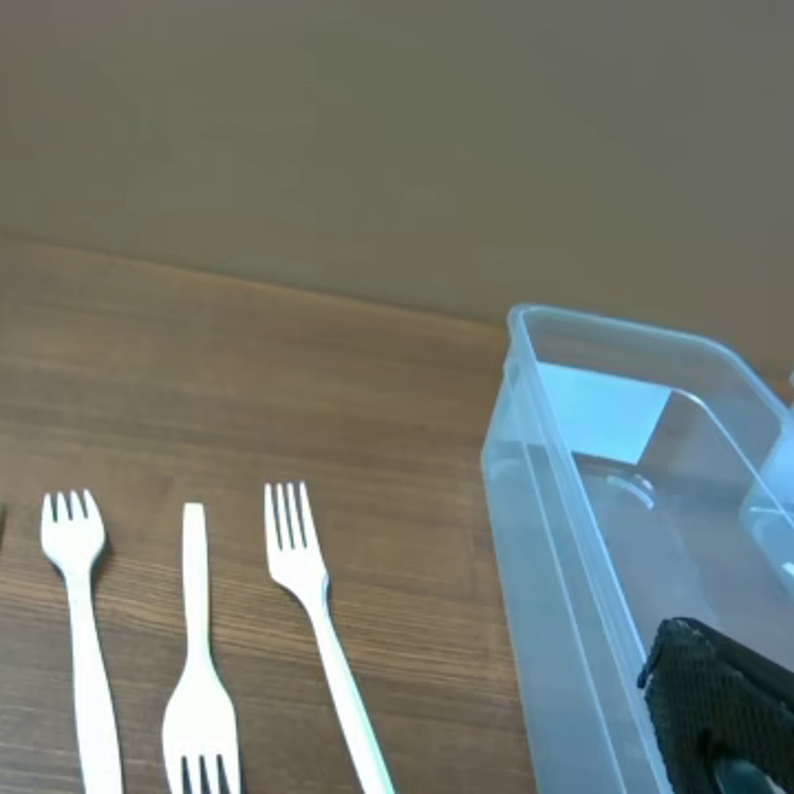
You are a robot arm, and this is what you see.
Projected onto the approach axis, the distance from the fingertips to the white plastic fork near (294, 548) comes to 8 inches.
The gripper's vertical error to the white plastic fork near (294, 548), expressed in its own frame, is 6 inches down.
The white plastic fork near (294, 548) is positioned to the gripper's left.
